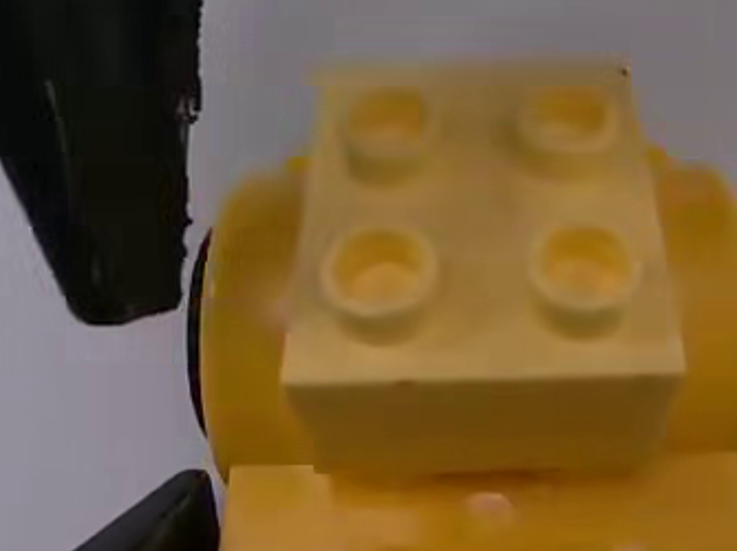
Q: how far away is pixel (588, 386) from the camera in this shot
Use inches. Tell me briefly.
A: Close to 2.7 inches.
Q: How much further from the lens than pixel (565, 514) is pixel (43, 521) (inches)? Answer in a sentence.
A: It's 1.1 inches farther away.
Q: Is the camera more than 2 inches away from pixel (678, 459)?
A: yep
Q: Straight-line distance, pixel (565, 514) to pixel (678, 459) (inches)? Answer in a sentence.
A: The distance is about 0.5 inches.
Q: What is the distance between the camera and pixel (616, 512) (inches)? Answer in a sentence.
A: The camera is 3.2 inches from pixel (616, 512).
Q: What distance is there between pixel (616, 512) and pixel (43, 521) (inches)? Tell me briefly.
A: Best guess: 2.6 inches.
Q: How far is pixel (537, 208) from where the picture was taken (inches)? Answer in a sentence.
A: Pixel (537, 208) sits about 2.9 inches away.
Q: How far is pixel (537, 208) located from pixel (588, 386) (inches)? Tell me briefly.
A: Somewhere around 0.6 inches.
